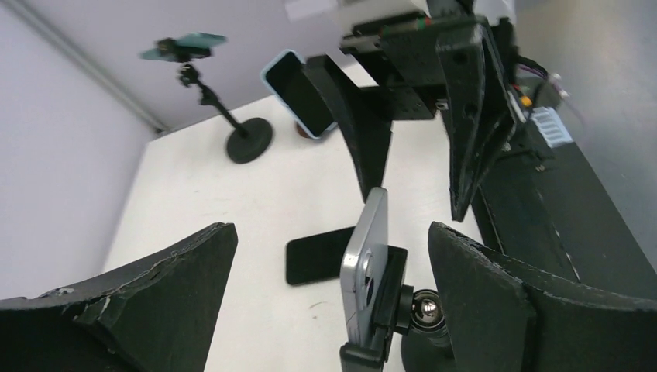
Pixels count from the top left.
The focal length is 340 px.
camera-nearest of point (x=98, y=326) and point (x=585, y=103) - point (x=98, y=326)
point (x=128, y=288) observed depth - 7.8 cm
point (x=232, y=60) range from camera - 77.3 cm
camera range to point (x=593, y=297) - 7.2 cm
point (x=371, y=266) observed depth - 18.4 cm
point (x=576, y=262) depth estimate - 37.6 cm
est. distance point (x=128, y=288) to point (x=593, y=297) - 10.3 cm
